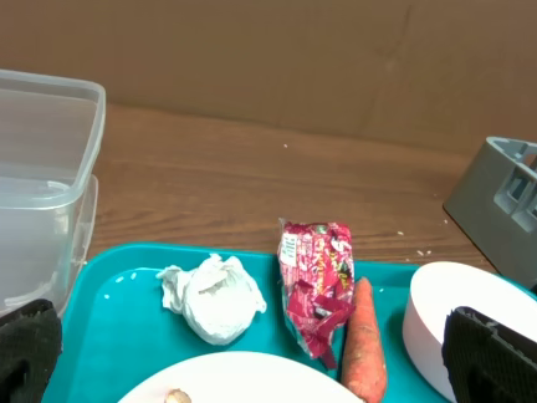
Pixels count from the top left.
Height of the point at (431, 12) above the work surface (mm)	212
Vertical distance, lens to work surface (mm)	249
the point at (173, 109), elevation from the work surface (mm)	0
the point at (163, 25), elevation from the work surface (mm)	122
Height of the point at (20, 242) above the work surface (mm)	77
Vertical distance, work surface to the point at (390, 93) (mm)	84
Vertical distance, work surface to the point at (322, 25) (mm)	163
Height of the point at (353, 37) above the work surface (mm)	155
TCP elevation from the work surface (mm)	172
